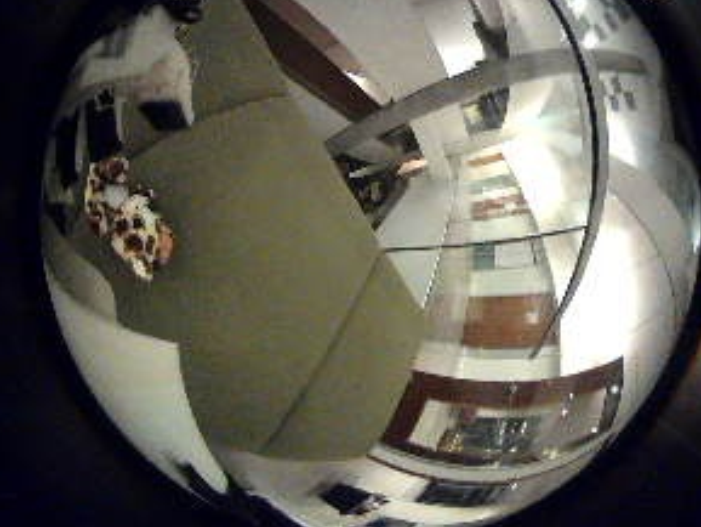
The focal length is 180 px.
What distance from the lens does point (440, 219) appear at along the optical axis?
3.210 meters

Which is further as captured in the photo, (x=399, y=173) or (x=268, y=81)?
(x=399, y=173)

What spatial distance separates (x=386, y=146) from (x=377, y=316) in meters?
6.223

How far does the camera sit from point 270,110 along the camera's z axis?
30.5 centimetres

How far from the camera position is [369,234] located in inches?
23.16

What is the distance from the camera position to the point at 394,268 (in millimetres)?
697

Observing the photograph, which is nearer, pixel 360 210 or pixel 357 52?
pixel 360 210

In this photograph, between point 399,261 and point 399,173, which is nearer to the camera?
point 399,261

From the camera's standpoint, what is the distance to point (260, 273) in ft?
1.106

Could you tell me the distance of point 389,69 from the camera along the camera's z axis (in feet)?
8.053

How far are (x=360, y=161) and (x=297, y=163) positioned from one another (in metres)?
6.840

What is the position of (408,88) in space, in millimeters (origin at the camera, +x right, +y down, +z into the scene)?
(1340, -4066, 2840)

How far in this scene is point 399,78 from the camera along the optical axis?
104.53 inches

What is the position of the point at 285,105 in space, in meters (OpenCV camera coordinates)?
(-0.180, -0.377, 0.329)

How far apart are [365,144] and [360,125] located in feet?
3.319

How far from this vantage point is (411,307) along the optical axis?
0.793 meters

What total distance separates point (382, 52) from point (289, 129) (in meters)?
4.409

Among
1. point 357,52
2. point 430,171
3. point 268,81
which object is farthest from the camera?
point 430,171

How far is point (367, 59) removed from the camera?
2.293 meters

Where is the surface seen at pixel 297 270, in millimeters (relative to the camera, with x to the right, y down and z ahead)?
(-115, 18, 397)

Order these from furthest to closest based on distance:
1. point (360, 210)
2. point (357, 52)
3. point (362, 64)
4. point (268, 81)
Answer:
point (362, 64) > point (357, 52) > point (360, 210) > point (268, 81)

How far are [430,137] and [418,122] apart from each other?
0.523 metres

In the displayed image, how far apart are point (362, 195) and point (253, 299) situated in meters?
6.130
